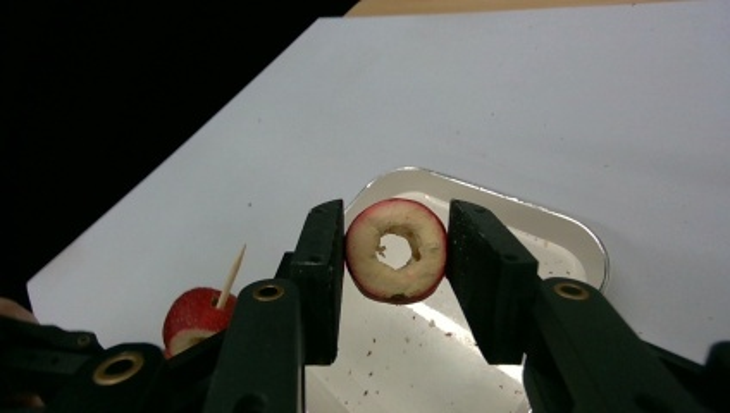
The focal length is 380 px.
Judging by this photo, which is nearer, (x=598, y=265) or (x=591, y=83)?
(x=598, y=265)

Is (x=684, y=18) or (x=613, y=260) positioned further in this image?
(x=684, y=18)

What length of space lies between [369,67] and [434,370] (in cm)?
31.8

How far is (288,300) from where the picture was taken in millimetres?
66

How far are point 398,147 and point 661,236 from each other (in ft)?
0.584

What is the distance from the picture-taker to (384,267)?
8.3cm

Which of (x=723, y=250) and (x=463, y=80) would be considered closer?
(x=723, y=250)

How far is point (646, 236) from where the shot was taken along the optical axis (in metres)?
0.179

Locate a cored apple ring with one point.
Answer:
(396, 250)

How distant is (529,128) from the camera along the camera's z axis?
0.827 feet

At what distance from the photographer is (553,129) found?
0.796 ft

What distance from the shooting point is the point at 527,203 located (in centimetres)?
19.6

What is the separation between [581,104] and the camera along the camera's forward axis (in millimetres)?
246

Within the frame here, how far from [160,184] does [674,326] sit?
47.5 cm

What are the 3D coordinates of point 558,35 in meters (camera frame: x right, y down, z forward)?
(0.156, -0.138, 0.299)

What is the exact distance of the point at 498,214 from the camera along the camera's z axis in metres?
0.213

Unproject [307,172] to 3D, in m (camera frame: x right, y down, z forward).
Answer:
(-0.050, -0.029, 0.330)
